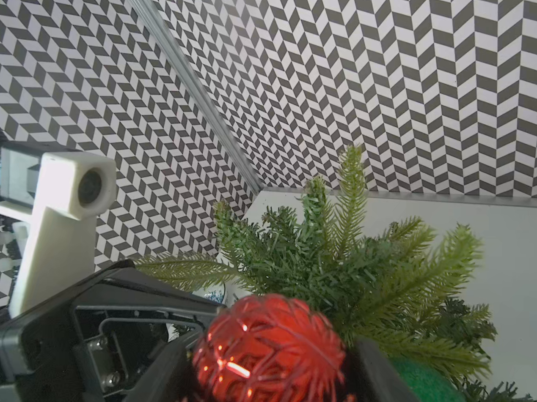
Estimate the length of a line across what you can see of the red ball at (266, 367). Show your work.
Real size ≈ 3.8 cm
Edge pixels: (193, 367), (340, 367)
Size in the image = 340 − 193 = 147 px
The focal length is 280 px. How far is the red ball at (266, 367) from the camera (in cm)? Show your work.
Distance from the camera = focal length × real size ÷ size in the image = 280 × 3.8 ÷ 147 = 7.2 cm
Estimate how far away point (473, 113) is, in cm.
42.5
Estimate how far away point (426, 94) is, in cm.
44.5
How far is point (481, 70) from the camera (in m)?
0.384
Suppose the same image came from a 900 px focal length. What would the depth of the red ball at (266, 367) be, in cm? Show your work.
Distance from the camera = focal length × real size ÷ size in the image = 900 × 3.8 ÷ 147 = 23.3 cm
